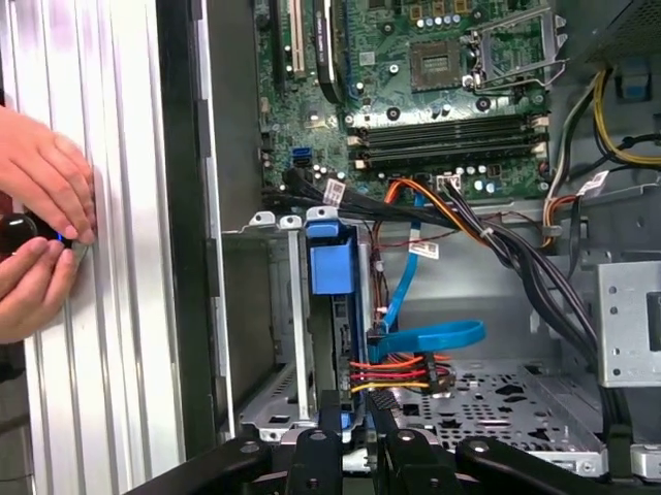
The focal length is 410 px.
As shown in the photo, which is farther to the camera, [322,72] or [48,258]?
[48,258]

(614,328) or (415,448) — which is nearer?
(415,448)

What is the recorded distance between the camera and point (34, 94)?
1.440ft

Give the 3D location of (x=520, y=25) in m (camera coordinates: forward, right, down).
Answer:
(0.333, 0.158, -0.187)

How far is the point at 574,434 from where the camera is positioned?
234 millimetres

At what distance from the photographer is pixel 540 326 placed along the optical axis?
0.988 feet

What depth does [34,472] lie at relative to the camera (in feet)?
1.466

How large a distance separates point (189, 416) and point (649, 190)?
0.270 meters

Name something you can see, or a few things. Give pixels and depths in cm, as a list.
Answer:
- tabletop [113, 308]: 42.6 cm

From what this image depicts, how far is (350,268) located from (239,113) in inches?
6.76

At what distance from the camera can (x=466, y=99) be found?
346 millimetres

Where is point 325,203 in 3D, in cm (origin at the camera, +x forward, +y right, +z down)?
(30.4, -0.2, -3.6)

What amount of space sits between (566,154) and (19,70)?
21.86 inches

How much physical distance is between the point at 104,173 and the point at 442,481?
0.444 metres

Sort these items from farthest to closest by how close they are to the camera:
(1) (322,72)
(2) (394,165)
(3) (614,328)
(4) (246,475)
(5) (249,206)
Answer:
1. (2) (394,165)
2. (5) (249,206)
3. (1) (322,72)
4. (3) (614,328)
5. (4) (246,475)

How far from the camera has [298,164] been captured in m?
0.365

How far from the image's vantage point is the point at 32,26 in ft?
1.436

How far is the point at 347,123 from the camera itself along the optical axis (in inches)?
14.26
